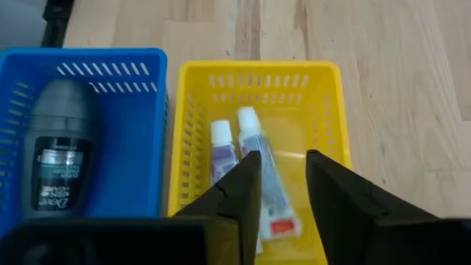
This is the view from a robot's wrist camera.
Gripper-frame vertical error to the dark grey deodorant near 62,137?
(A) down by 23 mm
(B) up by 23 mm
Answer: (A) down by 23 mm
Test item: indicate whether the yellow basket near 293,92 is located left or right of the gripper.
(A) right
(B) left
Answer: (A) right
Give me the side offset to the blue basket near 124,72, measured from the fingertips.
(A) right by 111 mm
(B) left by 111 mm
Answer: (B) left by 111 mm
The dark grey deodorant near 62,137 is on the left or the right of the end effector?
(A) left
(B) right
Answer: (A) left
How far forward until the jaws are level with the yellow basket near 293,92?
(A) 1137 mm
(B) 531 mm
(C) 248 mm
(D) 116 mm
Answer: (D) 116 mm
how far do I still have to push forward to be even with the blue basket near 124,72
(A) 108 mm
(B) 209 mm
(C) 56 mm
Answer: (A) 108 mm
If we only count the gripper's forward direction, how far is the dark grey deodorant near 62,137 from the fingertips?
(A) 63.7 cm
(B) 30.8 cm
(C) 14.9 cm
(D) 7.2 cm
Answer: (D) 7.2 cm
